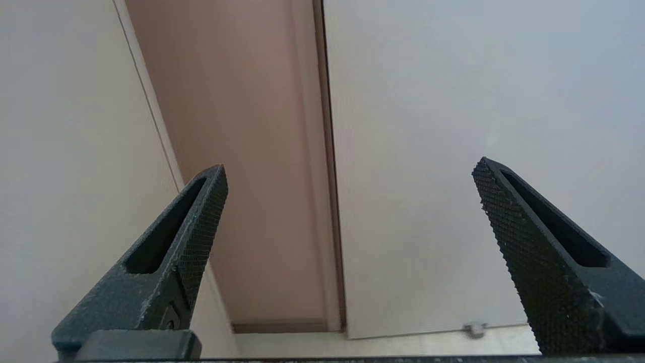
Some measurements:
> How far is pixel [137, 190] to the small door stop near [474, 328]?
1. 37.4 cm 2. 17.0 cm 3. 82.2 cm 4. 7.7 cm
3.
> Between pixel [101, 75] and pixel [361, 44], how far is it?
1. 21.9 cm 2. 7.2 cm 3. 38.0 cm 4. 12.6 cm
3.
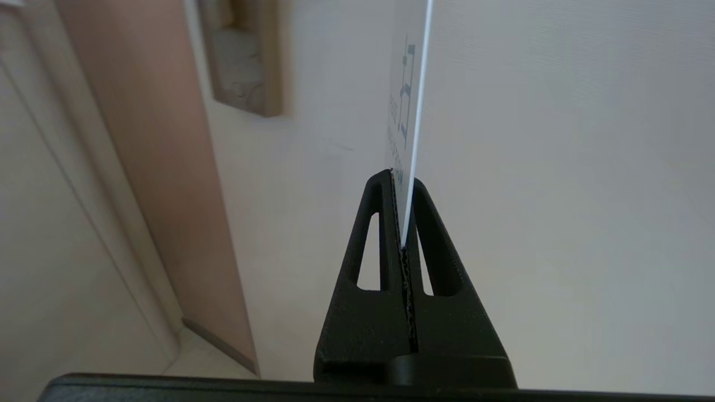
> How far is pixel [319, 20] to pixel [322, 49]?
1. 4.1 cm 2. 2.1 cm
2.
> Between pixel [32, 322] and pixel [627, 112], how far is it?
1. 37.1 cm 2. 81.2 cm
2.
